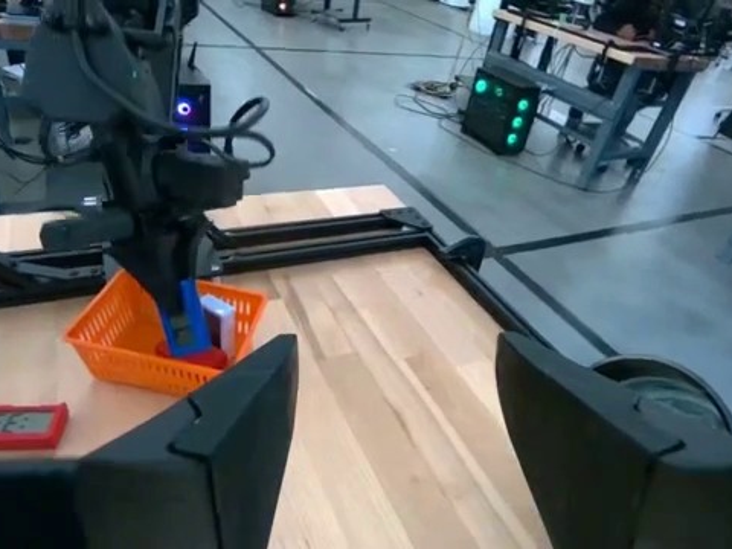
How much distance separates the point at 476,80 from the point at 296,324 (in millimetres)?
3420

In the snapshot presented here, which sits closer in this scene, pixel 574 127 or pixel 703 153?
pixel 574 127

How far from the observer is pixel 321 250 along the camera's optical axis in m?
0.653

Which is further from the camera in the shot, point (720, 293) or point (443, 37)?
point (443, 37)

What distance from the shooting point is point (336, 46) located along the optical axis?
518.5 cm

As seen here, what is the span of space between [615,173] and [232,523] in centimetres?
401.6

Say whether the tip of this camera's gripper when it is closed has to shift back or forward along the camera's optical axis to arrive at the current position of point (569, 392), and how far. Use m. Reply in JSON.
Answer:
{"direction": "back", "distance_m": 0.032}

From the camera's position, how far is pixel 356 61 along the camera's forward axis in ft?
15.827

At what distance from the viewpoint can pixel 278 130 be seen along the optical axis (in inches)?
125.94

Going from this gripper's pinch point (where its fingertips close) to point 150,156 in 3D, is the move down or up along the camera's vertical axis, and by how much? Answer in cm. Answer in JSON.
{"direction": "up", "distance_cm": 10.2}

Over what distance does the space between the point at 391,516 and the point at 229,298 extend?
254 mm

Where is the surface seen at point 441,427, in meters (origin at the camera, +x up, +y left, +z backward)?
(-0.145, -0.071, -0.471)

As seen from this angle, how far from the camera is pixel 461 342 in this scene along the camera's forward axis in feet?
1.886

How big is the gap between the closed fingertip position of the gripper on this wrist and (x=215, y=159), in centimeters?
30.9

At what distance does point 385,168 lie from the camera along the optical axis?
2998 millimetres

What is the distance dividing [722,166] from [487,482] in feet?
15.570

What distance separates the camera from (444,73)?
483.4 centimetres

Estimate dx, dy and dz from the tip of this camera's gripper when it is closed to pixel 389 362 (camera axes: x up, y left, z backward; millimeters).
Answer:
(-76, -17, -421)

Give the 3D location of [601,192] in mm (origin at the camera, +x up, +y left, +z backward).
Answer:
(534, -1539, -3254)

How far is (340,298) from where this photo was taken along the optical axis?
0.604 m

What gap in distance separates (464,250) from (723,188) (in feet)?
12.923

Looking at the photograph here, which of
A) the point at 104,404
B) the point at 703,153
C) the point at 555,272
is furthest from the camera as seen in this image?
the point at 703,153

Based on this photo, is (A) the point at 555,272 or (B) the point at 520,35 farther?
(B) the point at 520,35

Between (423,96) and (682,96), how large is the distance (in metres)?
1.940

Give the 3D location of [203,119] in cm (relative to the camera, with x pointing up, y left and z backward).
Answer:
(72.5, 76.1, -229.3)

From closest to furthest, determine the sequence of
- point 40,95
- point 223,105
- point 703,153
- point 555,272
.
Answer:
1. point 40,95
2. point 555,272
3. point 223,105
4. point 703,153

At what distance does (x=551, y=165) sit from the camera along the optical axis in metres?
3.491
